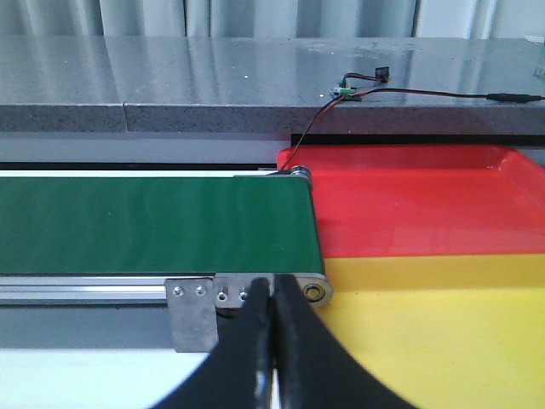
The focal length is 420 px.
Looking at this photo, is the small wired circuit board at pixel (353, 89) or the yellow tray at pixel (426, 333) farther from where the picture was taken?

small wired circuit board

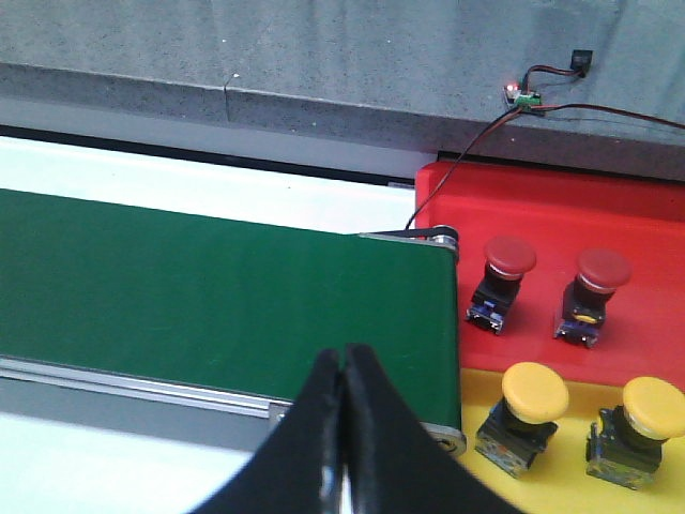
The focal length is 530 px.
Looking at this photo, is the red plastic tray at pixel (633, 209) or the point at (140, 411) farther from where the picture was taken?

red plastic tray at pixel (633, 209)

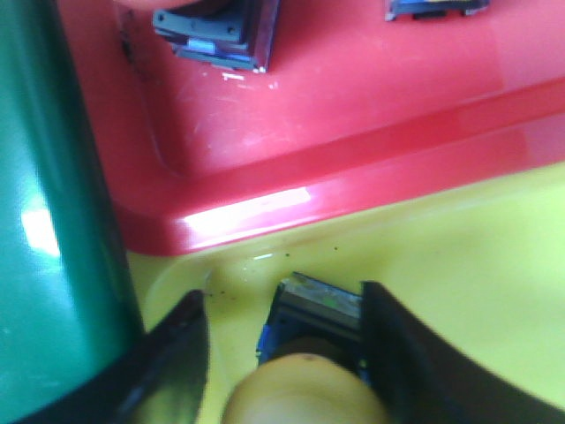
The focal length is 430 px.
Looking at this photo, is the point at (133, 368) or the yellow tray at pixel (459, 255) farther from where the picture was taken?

yellow tray at pixel (459, 255)

